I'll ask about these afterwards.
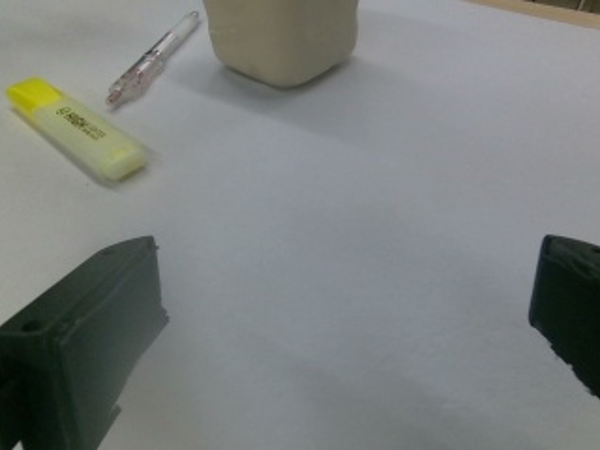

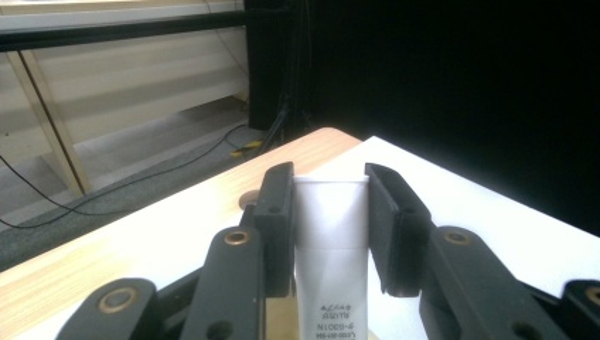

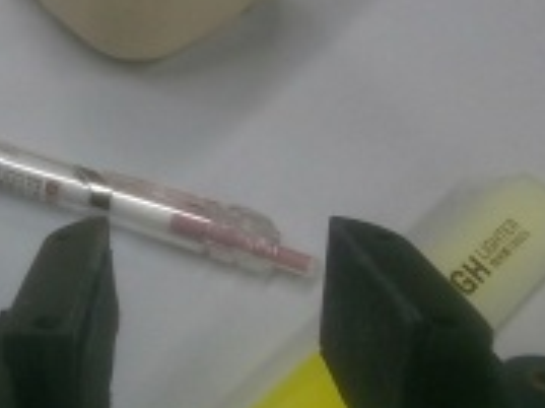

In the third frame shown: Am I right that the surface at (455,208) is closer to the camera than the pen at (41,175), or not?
no
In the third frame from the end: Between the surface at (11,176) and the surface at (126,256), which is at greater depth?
the surface at (11,176)
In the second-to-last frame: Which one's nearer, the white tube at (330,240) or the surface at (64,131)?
The white tube at (330,240), I think.
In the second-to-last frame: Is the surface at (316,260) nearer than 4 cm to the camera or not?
no
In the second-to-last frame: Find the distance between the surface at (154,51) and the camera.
Roughly 129.5 cm from the viewpoint.
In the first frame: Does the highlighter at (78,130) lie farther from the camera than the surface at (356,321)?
yes
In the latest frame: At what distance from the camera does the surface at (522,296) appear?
It's 17.7 cm away.
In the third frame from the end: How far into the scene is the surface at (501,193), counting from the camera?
Roughly 18.9 cm.
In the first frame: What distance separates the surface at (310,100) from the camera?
I'd say 25.3 cm.
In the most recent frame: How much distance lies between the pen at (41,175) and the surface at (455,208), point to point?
Looks like 11.6 cm.
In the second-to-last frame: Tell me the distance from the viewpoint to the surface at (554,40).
It's about 67.9 cm away.
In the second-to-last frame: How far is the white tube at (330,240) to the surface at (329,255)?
It's about 0.5 cm.
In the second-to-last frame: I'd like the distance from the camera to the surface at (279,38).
Looks like 139.2 cm.
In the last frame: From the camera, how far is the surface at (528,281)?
Estimated at 17.8 cm.
